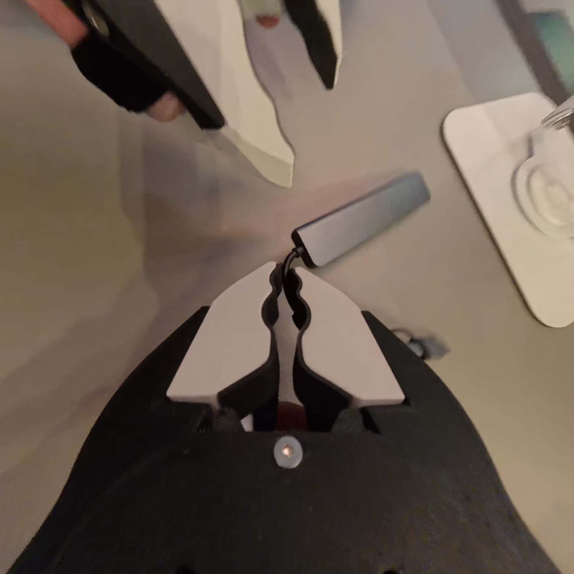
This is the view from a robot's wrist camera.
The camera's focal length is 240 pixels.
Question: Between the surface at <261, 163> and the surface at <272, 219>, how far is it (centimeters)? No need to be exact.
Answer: 7 centimeters

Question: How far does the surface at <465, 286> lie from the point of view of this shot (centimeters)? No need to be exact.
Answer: 21 centimeters

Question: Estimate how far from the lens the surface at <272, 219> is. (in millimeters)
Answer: 181 millimeters

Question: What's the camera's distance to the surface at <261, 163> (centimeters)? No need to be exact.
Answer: 11 centimeters

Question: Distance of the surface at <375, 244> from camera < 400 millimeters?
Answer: yes

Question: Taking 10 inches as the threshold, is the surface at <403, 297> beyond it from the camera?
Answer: no

